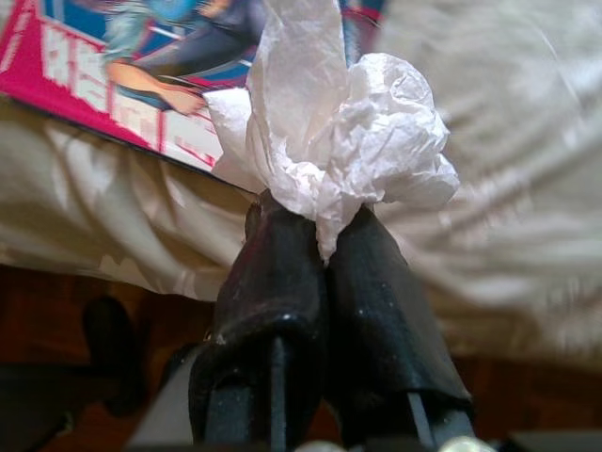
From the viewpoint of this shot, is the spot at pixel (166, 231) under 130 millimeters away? no
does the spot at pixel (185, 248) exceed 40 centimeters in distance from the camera no
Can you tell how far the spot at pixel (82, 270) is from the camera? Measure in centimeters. 29.8 centimeters
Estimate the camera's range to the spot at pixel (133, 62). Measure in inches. 9.5 inches
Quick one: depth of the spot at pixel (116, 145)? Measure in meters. 0.247 meters
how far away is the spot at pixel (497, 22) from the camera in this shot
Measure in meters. 0.264 meters
